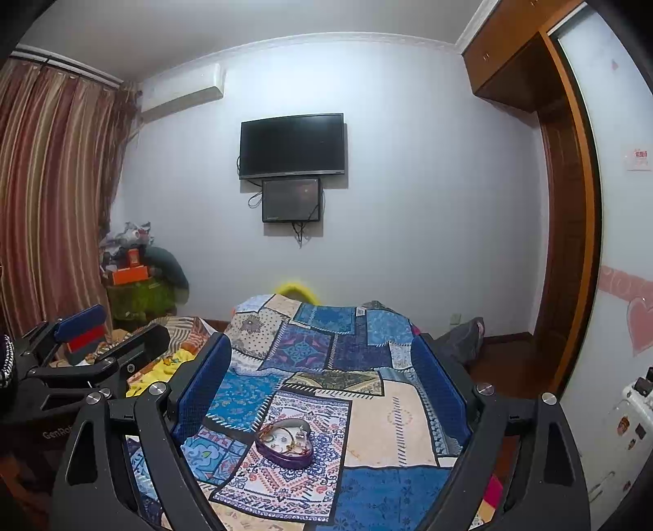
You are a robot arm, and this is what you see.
[INFO] the surface at (420, 399) camera depth: 0.50 meters
[INFO] the surface at (456, 241) depth: 1.60 meters
[INFO] farther one between the surface at (164, 204) and the surface at (291, 121): The surface at (164, 204)
